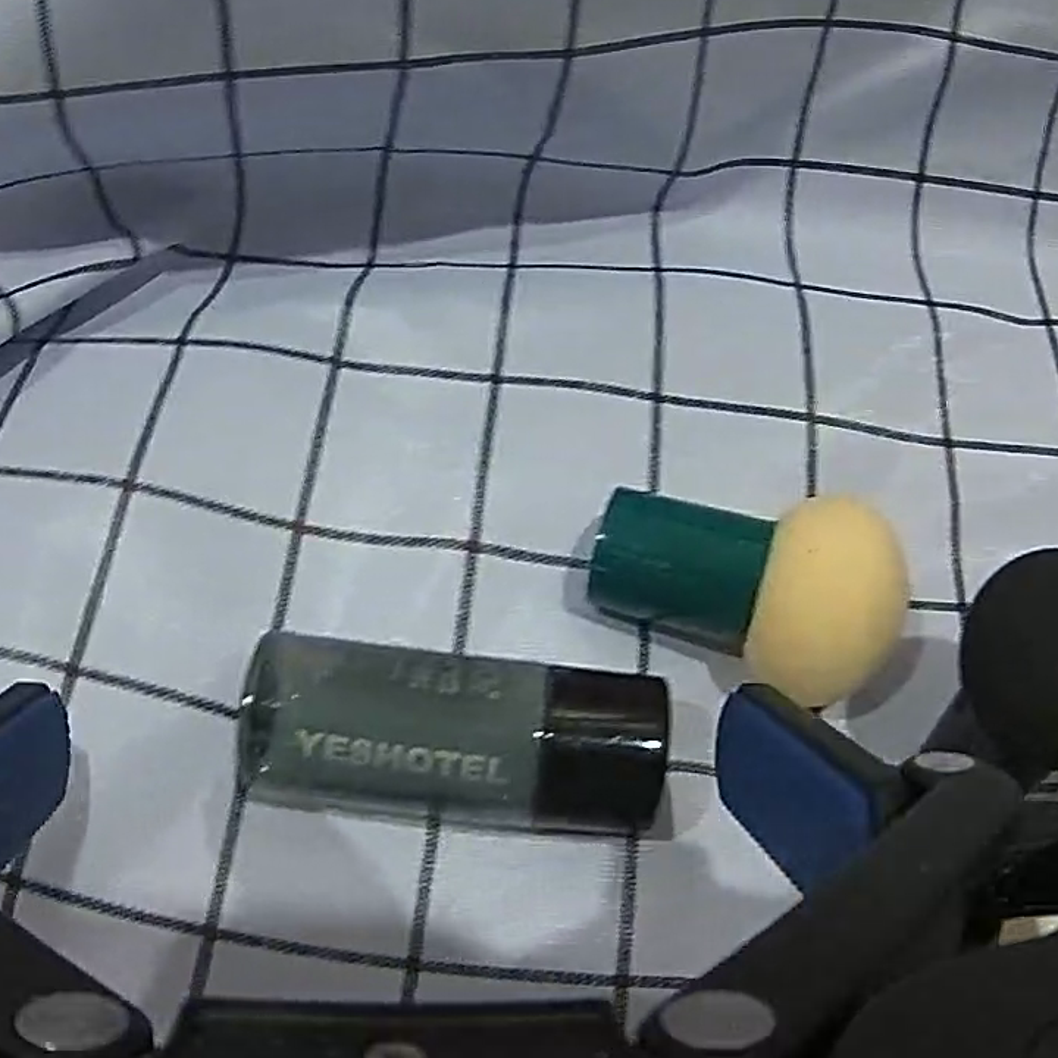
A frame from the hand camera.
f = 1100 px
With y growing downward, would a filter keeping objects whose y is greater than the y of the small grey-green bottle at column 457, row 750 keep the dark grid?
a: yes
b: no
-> b
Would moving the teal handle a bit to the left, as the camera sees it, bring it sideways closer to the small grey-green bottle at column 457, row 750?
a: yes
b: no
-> a
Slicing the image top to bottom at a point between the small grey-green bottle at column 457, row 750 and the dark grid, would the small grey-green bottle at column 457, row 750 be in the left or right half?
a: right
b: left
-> a
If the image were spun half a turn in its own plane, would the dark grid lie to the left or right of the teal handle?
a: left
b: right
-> b
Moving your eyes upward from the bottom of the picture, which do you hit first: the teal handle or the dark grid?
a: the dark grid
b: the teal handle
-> b
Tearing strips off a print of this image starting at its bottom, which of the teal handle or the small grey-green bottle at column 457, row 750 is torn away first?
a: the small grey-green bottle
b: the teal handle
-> a
